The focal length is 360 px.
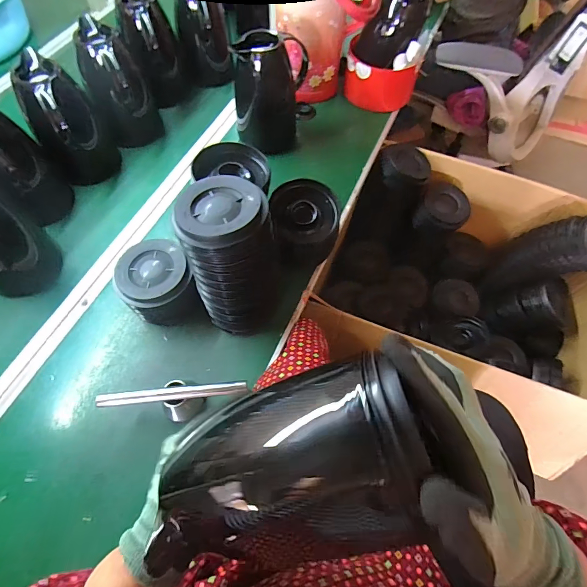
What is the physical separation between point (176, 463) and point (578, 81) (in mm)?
2414

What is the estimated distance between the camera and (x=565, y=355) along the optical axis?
87.5cm

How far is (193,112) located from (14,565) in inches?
35.93

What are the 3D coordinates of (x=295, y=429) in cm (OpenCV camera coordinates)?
(0.1, 12.4, 32.8)

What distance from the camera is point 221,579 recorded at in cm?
35.5

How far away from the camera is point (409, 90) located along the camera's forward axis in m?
0.870

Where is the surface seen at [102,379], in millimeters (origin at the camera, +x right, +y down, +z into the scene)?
(-300, 135, 563)

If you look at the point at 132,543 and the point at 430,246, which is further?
the point at 430,246

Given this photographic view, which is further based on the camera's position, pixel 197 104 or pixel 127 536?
pixel 197 104

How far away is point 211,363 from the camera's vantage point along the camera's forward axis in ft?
1.951

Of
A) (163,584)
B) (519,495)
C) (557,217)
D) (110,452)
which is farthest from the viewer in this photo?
(557,217)

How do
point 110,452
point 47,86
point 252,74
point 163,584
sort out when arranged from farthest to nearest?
point 252,74
point 47,86
point 110,452
point 163,584

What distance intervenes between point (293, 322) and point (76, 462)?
0.381 m

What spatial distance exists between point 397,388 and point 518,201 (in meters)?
0.880

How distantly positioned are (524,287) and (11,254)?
42.50 inches

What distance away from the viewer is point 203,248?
459 millimetres

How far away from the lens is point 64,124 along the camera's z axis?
606mm

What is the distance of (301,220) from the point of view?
61.7cm

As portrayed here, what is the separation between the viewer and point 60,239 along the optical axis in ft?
2.183

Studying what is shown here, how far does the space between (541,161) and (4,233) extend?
8.139ft

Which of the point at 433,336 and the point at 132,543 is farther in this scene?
the point at 433,336

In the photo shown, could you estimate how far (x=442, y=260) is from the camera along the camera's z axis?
3.298 feet

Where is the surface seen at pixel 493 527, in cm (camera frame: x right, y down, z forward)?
(11.3, 13.2, 20.2)
